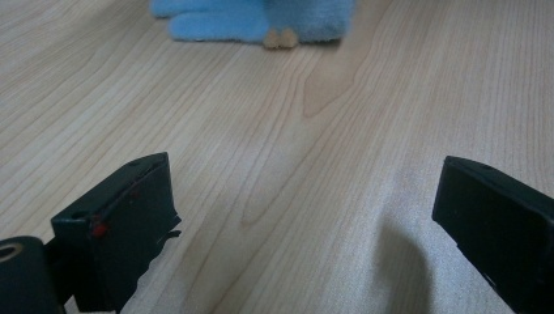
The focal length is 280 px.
Input: Work out which of pixel (499, 191) and the blue toy near (261, 17) is closer to the camera.
Output: The nearer one is pixel (499, 191).
Input: Pick the nearer of pixel (452, 18) and pixel (540, 123).
Output: That would be pixel (540, 123).
Input: Which of these two is further from the camera: pixel (486, 64), pixel (131, 204)?
Output: Pixel (486, 64) is further.
Input: How long would a straight line from the blue toy near (261, 17) to pixel (131, 204) be?
Output: Looks like 134 mm.
Input: If you measured from the camera, would pixel (439, 100) or pixel (128, 50) be closer?
Output: Pixel (439, 100) is nearer the lens.
Input: Straight-line distance, pixel (439, 100) to pixel (486, 64)?
Output: Close to 42 mm.
Input: Distance, pixel (499, 191) to pixel (540, 123)?
Output: They're about 96 mm apart.
Input: Find the real distance, not the image one, between pixel (452, 18) and pixel (128, 50).
Output: Approximately 197 mm.
